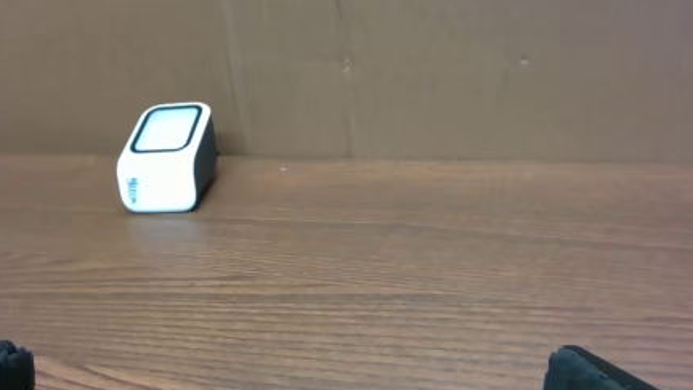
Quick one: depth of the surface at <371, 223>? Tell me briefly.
Looks like 0.511m.
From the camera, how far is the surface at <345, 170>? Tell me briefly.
I'd say 0.625m.
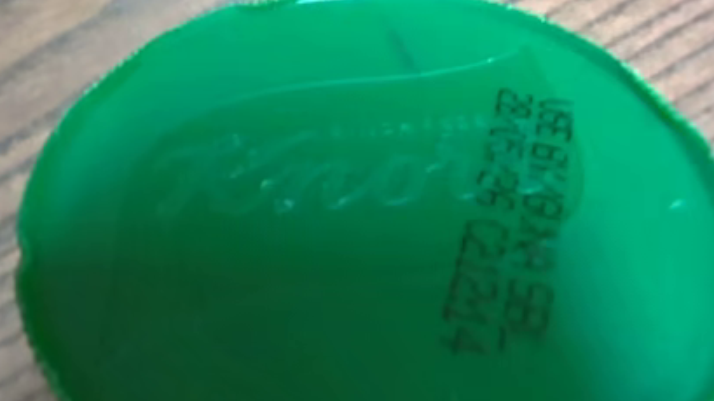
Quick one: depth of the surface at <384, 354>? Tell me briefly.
Looks like 0.064m.
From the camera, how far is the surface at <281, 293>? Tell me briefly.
I'd say 0.067m.
